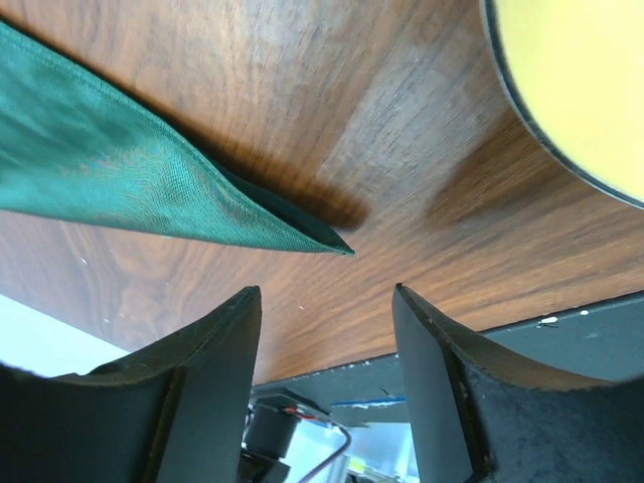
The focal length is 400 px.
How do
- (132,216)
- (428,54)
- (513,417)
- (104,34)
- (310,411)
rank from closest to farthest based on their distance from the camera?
(513,417), (428,54), (104,34), (132,216), (310,411)

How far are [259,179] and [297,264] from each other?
0.206 ft

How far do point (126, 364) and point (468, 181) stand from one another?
10.7 centimetres

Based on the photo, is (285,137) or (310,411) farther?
(310,411)

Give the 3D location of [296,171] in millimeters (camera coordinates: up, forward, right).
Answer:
(29, 150, -13)

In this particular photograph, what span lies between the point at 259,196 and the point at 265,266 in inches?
2.95

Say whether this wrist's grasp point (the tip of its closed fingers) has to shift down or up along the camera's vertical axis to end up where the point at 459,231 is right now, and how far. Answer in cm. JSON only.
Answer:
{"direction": "up", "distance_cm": 2.4}

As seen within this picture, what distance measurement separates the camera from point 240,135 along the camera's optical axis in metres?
0.143

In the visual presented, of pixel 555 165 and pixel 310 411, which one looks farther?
pixel 310 411

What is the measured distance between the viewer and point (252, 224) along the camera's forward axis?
0.543 feet

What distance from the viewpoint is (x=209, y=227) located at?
7.17 inches

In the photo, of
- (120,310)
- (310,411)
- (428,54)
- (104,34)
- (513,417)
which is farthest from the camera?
(310,411)

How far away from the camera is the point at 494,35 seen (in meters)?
0.054

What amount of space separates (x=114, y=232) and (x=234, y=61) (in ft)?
0.629

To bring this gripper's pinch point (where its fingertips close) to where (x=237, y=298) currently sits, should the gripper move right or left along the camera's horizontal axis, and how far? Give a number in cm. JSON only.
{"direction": "left", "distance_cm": 2.9}

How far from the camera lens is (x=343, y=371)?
34.1 cm

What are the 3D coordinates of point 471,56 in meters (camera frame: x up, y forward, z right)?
(0.046, 0.094, 0.034)

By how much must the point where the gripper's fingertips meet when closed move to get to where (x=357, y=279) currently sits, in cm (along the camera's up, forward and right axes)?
(0.2, 5.3, 1.5)

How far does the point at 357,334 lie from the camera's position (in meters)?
0.265

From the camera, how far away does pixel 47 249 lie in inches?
13.71

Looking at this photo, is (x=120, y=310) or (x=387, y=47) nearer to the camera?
(x=387, y=47)

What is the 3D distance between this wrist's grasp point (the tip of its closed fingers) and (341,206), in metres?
0.036

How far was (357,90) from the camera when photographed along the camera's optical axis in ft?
0.366

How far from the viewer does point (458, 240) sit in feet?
0.496

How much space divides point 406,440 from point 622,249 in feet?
1.391

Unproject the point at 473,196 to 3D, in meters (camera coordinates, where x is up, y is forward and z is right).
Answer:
(0.017, 0.130, 0.047)

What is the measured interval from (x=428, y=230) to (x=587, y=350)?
10.0 cm
